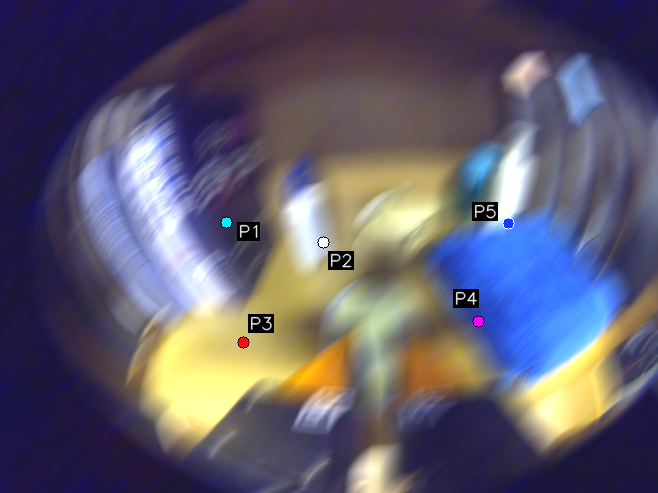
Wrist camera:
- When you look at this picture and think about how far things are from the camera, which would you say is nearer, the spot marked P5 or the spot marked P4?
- Closer: the spot marked P4
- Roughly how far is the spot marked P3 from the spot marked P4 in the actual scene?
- Straight line: 20.7 cm.
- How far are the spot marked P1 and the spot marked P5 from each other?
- Roughly 29.4 cm.
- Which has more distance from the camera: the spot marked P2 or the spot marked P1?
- The spot marked P2 is the more distant one.
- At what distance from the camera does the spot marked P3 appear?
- That's 18.7 cm.
